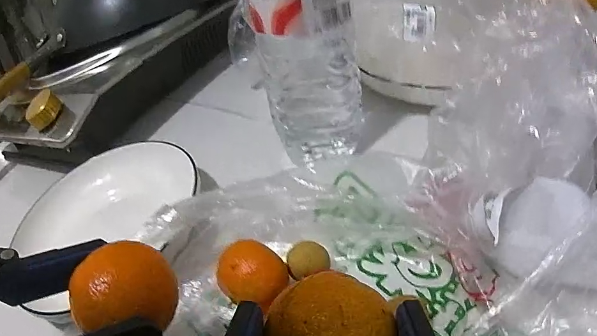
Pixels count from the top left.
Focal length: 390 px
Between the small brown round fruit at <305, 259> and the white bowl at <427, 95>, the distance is 189 millimetres.
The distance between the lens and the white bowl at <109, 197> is 305 millimetres.
